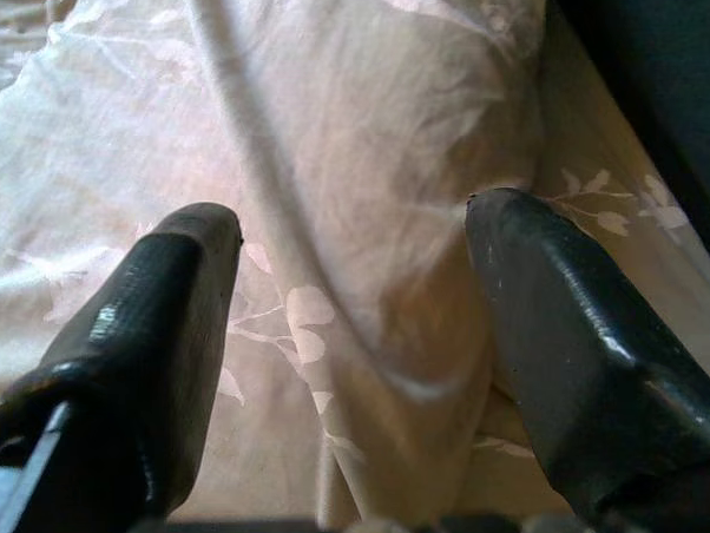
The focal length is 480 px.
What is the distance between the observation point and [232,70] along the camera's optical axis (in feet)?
0.891

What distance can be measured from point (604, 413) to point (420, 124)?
0.628 ft

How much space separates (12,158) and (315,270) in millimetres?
209

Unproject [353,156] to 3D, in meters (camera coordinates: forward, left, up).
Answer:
(0.223, 0.001, 0.053)

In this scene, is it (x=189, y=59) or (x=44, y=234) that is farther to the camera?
(x=189, y=59)

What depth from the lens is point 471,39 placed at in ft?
0.838

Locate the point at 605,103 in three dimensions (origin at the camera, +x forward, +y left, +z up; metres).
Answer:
(0.376, -0.202, 0.132)

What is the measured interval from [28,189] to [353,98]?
18.3cm

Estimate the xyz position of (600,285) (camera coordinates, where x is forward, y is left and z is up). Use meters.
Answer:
(0.062, -0.033, -0.003)

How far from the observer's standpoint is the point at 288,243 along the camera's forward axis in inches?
7.95

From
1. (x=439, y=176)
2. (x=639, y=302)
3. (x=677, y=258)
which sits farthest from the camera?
(x=677, y=258)

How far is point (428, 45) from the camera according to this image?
0.827ft

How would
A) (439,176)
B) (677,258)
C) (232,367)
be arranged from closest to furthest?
(232,367), (439,176), (677,258)

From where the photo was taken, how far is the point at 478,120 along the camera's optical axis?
23.9 cm

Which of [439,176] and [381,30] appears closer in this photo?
[439,176]

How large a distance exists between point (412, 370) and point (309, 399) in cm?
4.3

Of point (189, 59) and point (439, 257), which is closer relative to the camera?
point (439, 257)

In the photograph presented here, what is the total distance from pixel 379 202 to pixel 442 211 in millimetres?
29

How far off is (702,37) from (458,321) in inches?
9.69

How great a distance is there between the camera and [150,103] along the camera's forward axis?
274 mm

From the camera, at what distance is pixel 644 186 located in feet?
1.110

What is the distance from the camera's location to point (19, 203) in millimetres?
250

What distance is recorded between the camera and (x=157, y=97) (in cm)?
27.5
